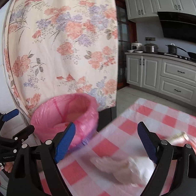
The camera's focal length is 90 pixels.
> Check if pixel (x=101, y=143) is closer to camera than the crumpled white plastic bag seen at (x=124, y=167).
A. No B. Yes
A
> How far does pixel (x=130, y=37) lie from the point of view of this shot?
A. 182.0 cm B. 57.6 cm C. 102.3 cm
A
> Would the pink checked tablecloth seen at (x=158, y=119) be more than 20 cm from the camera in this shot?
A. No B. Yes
B
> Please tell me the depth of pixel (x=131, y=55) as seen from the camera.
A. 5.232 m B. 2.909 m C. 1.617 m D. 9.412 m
C
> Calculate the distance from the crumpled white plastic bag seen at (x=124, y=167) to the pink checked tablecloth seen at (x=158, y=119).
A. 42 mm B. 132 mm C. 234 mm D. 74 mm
C
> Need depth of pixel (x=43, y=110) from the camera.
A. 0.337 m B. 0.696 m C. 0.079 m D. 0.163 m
A
